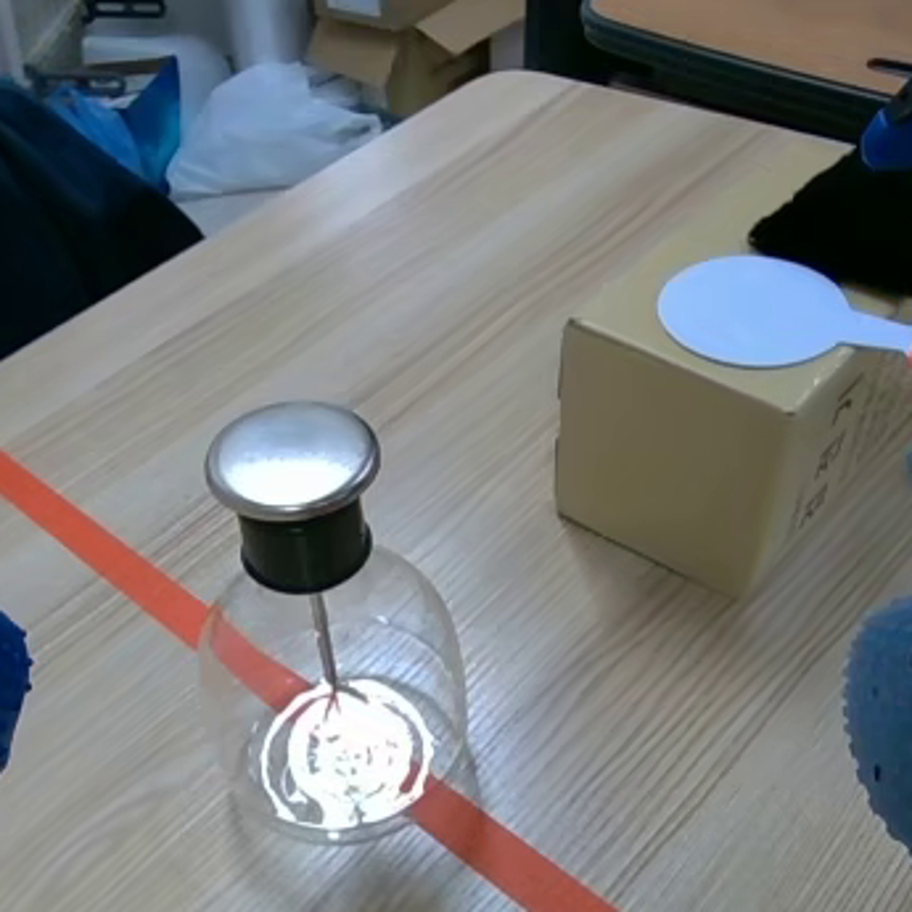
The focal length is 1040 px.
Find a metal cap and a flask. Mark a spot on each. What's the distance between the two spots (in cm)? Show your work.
Metal cap: at (292, 461), depth ≈ 28.8 cm
Flask: at (334, 678), depth ≈ 33.2 cm
Difference across the image ≈ 6.4 cm
Depth difference = 33.2 − 28.8 = 4.4 cm
Total distance = √(difference across the image² + depth difference²) = √(6.4² + 4.4²) = 7.8 cm
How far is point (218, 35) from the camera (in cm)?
239.1
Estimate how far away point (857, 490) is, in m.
0.464
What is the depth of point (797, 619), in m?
0.422
